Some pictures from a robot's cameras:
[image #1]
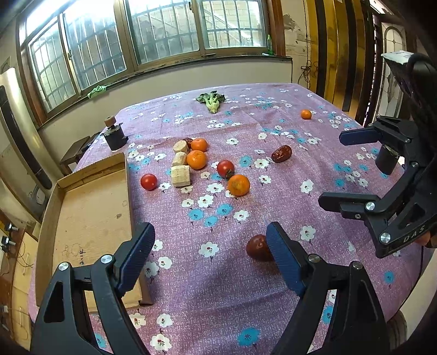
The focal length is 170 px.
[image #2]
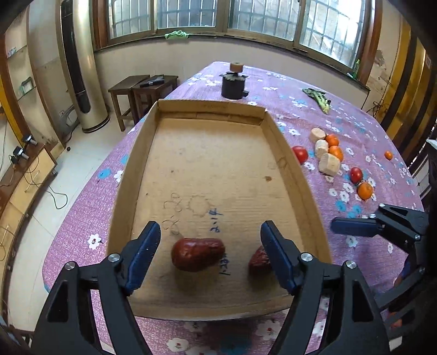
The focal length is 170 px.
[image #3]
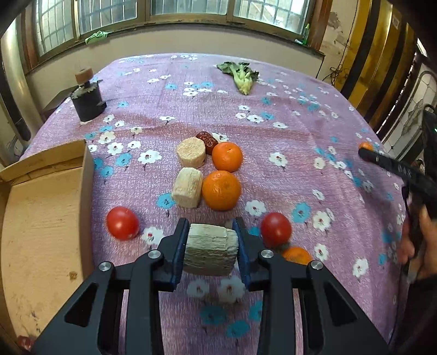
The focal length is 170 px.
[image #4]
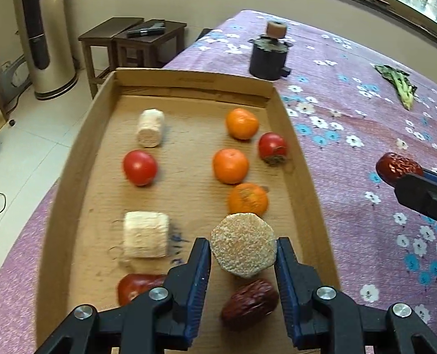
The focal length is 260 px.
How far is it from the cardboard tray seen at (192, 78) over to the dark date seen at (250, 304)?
252 mm
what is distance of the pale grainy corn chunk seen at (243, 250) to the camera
112 mm
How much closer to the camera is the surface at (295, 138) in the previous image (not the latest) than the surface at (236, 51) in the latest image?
194 mm
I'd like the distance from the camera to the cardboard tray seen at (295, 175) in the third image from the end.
204 mm
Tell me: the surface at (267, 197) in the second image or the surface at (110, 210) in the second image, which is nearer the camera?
the surface at (110, 210) in the second image
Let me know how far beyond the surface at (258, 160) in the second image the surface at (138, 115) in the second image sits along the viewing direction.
1087 mm
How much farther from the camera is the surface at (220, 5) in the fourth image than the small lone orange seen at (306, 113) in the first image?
783 mm
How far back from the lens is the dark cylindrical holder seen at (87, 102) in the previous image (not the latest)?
208 mm
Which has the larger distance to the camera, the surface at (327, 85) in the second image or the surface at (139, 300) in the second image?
the surface at (327, 85) in the second image
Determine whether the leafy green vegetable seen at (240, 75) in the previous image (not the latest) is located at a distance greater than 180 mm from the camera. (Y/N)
Y
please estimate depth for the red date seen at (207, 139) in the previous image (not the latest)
190 mm
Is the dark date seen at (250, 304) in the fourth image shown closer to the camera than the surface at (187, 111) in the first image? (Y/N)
Y
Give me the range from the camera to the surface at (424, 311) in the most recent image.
166 mm
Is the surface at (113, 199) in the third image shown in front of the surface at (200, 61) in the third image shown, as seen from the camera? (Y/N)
Y
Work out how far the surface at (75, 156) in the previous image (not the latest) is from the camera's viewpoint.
155 mm
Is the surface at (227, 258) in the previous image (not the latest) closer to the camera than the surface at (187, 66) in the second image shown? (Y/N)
Y
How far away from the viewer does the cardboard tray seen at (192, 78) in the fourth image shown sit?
293 mm
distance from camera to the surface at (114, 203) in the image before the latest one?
154 mm
